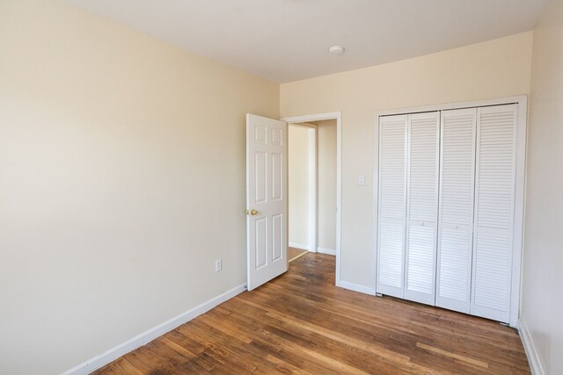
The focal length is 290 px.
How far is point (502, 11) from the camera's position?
2014 mm

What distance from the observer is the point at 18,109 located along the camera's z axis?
65.6 inches

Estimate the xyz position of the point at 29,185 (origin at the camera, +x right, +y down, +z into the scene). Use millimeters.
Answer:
(-1506, -11, 1717)

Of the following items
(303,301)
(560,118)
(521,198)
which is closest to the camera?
(560,118)

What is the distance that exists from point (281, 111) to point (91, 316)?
2962 millimetres

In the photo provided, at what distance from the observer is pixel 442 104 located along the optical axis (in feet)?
8.99

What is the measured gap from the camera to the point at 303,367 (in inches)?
80.3

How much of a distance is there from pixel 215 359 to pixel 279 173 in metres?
2.12

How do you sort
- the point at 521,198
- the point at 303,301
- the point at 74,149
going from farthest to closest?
the point at 303,301, the point at 521,198, the point at 74,149

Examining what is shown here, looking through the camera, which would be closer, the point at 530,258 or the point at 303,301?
the point at 530,258

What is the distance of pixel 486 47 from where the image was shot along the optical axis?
2.52 metres

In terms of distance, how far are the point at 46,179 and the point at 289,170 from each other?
12.1 feet

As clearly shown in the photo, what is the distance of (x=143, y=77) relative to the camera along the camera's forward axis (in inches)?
90.6

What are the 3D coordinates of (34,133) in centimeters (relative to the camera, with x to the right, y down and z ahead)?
(-149, -33, 173)

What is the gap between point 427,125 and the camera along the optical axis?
9.25ft

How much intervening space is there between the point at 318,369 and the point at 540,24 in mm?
2967

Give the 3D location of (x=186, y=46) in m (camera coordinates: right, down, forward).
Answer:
(-0.85, -1.26, 2.56)

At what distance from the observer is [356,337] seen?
7.83 feet

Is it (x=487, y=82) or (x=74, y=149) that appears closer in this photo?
(x=74, y=149)

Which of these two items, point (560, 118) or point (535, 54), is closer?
point (560, 118)

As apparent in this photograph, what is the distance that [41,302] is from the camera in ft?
5.88

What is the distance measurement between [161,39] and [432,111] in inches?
100

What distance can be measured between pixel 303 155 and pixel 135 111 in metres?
3.05
